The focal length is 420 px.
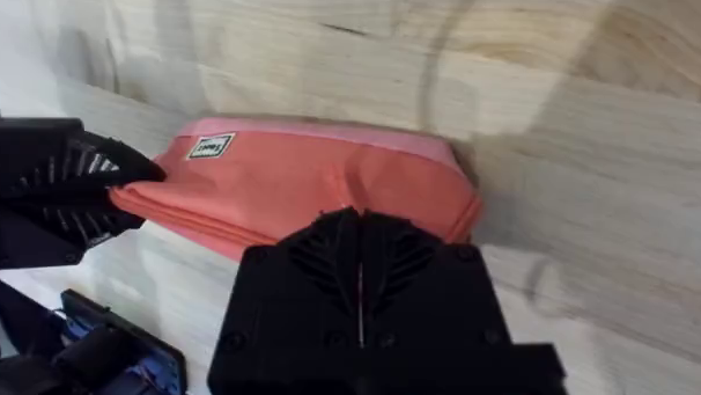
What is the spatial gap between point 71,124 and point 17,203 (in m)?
0.055

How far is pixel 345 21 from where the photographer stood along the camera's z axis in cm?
25.0

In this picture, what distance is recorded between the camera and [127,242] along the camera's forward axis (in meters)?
0.451

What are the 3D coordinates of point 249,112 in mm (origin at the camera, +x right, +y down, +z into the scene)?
(-74, -62, 310)

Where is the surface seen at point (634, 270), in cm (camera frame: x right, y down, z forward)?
(15.6, 4.0, 23.1)

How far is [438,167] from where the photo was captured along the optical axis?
9.09 inches

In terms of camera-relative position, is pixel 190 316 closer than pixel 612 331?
No

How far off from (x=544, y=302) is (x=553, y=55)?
5.85 inches

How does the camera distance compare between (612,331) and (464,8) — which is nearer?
(464,8)

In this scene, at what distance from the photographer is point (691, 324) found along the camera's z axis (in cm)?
22.9

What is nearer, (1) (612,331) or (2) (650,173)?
(2) (650,173)

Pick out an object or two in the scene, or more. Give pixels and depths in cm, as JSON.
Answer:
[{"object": "bag", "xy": [296, 184], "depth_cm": 23.6}]

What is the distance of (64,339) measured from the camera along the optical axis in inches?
24.10

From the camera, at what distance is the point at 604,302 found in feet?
0.806

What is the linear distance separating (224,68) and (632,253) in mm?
283

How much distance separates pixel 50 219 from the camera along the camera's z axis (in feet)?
0.857

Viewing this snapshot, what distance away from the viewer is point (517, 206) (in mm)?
247

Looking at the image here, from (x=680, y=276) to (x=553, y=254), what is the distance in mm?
62
